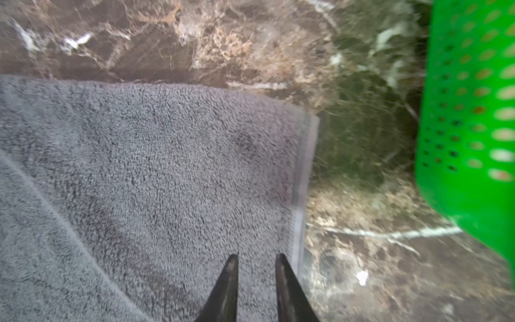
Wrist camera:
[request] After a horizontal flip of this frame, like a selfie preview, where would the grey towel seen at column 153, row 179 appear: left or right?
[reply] right
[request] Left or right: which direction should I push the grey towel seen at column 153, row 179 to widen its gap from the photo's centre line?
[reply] left
